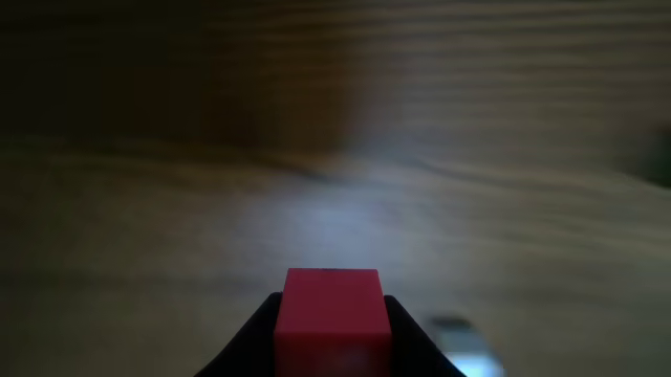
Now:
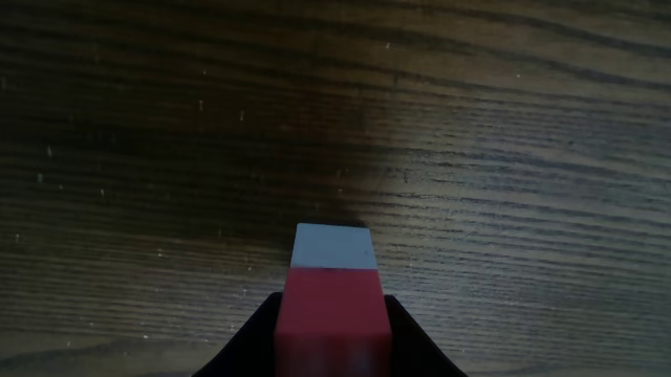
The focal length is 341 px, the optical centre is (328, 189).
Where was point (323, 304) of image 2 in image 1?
on the gripper
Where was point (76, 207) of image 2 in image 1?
hidden
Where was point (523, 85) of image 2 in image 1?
[576, 258]
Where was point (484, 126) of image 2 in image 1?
[555, 279]
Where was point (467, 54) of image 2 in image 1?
[546, 245]
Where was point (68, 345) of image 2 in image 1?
out of view
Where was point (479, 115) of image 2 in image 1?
[552, 274]
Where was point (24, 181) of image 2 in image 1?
hidden
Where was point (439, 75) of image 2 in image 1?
[532, 256]
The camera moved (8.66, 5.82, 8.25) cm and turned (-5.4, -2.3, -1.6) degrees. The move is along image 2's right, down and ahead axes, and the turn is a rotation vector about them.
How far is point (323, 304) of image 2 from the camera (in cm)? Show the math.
Match in image 1: it moves with the camera, so can't triangulate
Depth by eye ≈ 8.5 cm
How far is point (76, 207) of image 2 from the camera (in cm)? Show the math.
Match in image 1: hidden, so can't triangulate
Depth by eye ≈ 11.9 cm
